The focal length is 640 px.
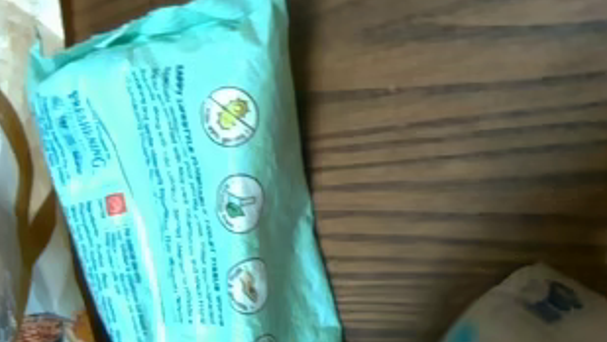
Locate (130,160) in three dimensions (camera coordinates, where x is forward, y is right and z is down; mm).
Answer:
(157, -41, -3)

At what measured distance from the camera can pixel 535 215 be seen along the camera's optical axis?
13.8cm

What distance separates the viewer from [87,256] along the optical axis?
167 mm

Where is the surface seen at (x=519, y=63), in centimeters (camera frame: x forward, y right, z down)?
(13.7, 4.7, -2.3)

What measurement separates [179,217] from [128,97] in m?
0.030

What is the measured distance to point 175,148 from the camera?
150mm

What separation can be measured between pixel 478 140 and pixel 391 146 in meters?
0.021

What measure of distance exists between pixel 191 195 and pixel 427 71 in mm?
62

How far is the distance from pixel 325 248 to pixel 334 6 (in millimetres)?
61

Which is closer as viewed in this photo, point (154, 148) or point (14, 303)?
point (154, 148)

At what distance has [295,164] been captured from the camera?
0.157 metres

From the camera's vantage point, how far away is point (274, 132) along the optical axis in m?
0.144

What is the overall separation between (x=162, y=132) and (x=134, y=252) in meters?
0.034

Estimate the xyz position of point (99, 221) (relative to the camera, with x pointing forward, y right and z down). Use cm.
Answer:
(16.5, -5.1, 1.3)

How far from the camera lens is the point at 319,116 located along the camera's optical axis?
0.532 ft

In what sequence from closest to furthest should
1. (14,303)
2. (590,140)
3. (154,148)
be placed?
1. (590,140)
2. (154,148)
3. (14,303)

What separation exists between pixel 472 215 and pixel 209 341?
0.069 meters

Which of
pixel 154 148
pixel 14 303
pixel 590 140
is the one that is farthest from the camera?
pixel 14 303

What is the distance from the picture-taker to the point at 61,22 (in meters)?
0.195

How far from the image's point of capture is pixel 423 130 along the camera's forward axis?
0.149 meters

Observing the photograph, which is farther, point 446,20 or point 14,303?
point 14,303

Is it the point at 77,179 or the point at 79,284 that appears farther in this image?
the point at 79,284

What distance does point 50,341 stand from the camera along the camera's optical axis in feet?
0.619
